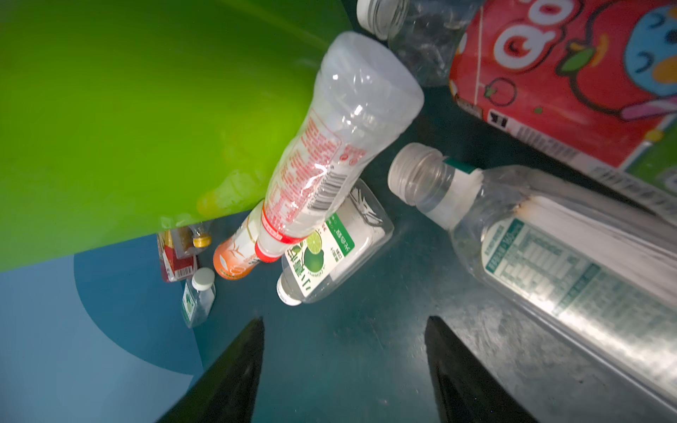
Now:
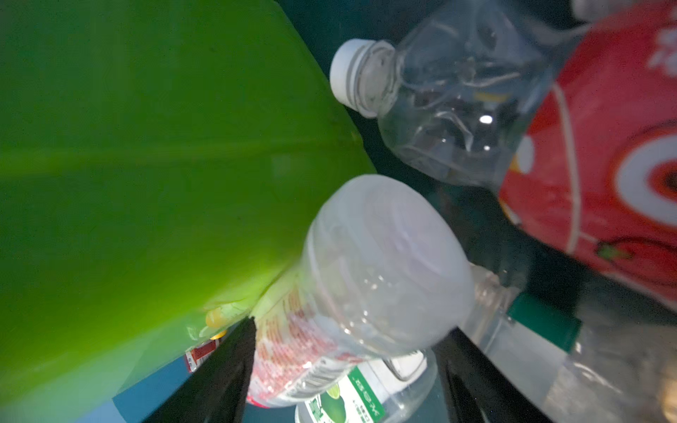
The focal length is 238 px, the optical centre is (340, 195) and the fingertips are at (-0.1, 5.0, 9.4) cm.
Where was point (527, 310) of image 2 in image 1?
[451, 161]
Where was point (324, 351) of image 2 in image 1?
[333, 154]
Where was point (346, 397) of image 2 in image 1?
[326, 248]
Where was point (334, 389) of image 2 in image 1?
[315, 245]
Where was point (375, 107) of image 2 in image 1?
[386, 32]
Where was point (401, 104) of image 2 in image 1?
[403, 32]
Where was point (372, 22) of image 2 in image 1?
out of view
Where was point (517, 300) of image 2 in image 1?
[448, 159]
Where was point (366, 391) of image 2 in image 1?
[343, 236]
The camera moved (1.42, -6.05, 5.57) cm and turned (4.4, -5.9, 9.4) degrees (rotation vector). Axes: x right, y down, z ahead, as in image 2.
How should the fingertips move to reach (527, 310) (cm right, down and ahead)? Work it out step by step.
Same point in image 1: (451, 161)
Lens distortion: small
Corrected for the turn = (451, 161) rotated by (-4.4, 5.9, -9.4) degrees = (475, 158)
Shift in y = 158 - 310 = -152 px
Pixels from centre = 158 - 195 = -37 px
Depth = (focal length * move down - pixels from centre * move ahead) / shift = (238 * (-6.05) - (-37) * 5.57) / (-152) = (-1439.9 - (-206.09)) / (-152) = -1233.81 / (-152) = 8.1 cm
Right of the camera: about 6.4 cm
Down from the camera: about 3.7 cm
Offset = (right, down, depth) - fingertips = (6.4, 3.7, 8.1) - (-0.1, 5.0, 9.4) = (6.5, -1.3, -1.3) cm
If I closed now, would that point be between the fingertips? no
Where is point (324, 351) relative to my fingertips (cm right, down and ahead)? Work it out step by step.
Same point in image 1: (333, 154)
Lens distortion: small
Corrected for the turn = (333, 154) rotated by (-4.4, 5.9, -9.4) degrees = (352, 172)
Shift in y = 172 - 351 = -179 px
Pixels from centre = 172 - 195 = -23 px
Depth = (focal length * move down - pixels from centre * move ahead) / shift = (238 * (-6.05) - (-23) * 5.57) / (-179) = (-1439.9 - (-128.11)) / (-179) = -1311.79 / (-179) = 7.3 cm
Right of the camera: about -0.5 cm
Down from the camera: about 4.5 cm
Offset = (right, down, depth) - fingertips = (-0.5, 4.5, 7.3) - (-0.1, 5.0, 9.4) = (-0.4, -0.5, -2.1) cm
If I closed now, would that point be between the fingertips? maybe
